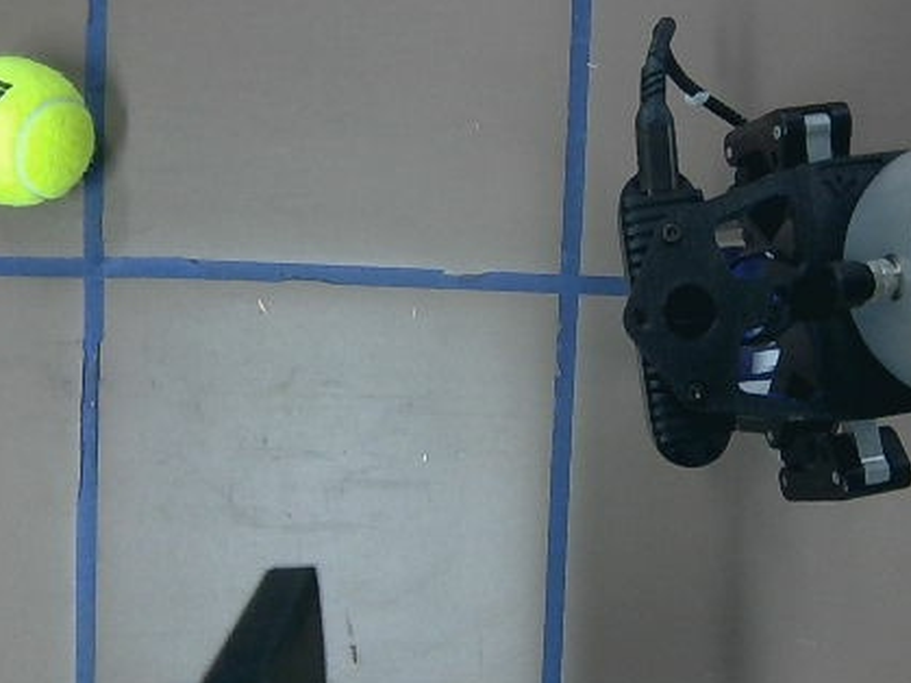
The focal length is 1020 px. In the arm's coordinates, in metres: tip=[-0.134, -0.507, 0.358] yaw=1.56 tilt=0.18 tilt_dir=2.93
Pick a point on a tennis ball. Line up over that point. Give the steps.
Tennis ball: pixel (9, 122)
Spot straight below the gripper: (566, 399)
Gap right in the image ~ -0.246 m
Gap up in the image ~ 0.131 m
Image right, in the arm's axes = (cos(yaw), sin(yaw)) = (cos(1.56), sin(1.56)) = (0.011, 1.000)
Image up, in the arm's axes = (-sin(yaw), cos(yaw)) = (-1.000, 0.011)
Move = gap right * image right + gap up * image up = -0.246 * (0.011, 1.000) + 0.131 * (-1.000, 0.011) = (-0.134, -0.245) m
New position = tip + move = (-0.134, -0.507) + (-0.134, -0.245) = (-0.268, -0.752) m
Length of the move = sqrt((-0.134)**2 + (-0.245)**2) = 0.279 m
Lined up already (within 0.02 m)? 0.279 >= 0.02, so no
